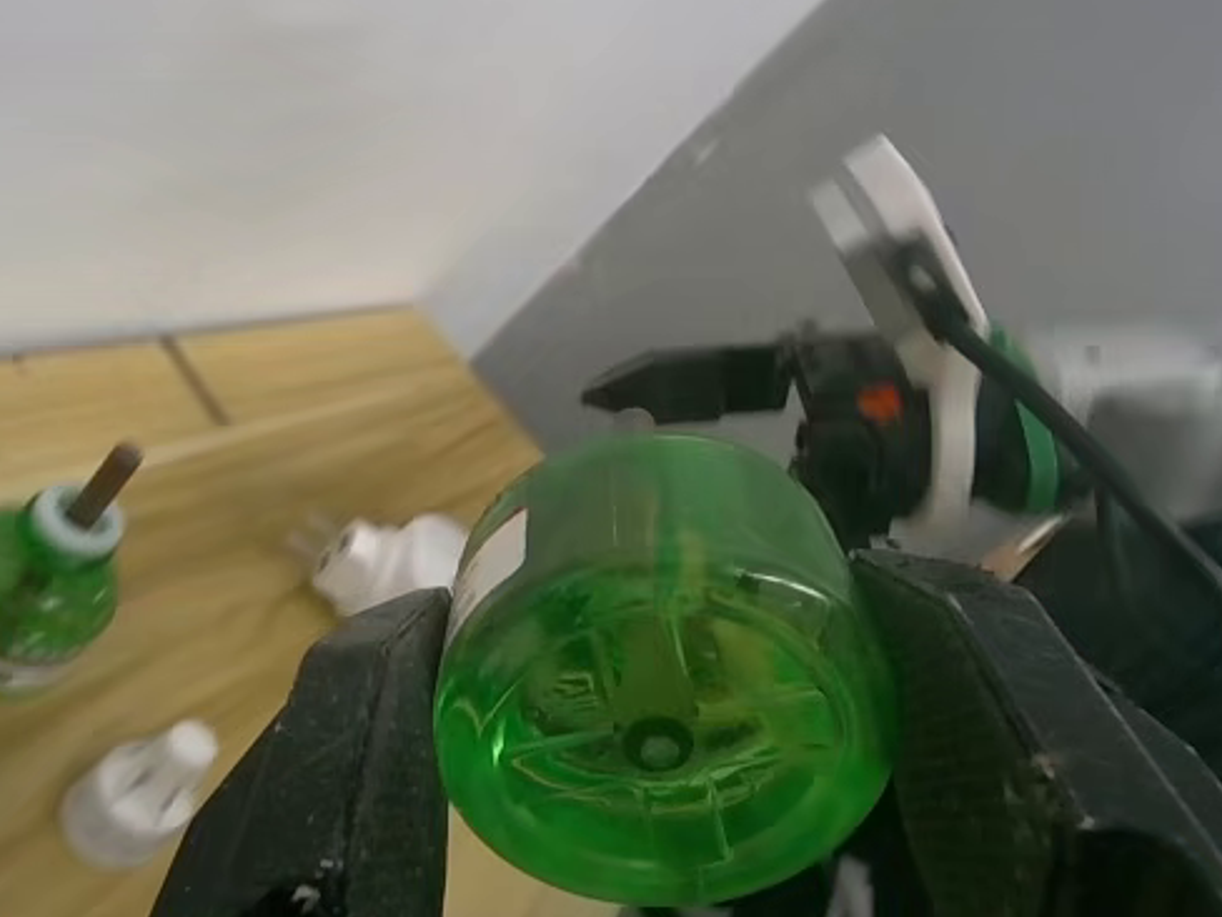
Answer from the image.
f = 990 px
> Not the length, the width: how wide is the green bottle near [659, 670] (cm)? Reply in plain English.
The width across the green bottle near [659, 670] works out to 4.2 cm.
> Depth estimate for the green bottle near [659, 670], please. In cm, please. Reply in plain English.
The distance between the lens and the green bottle near [659, 670] is 9.2 cm.
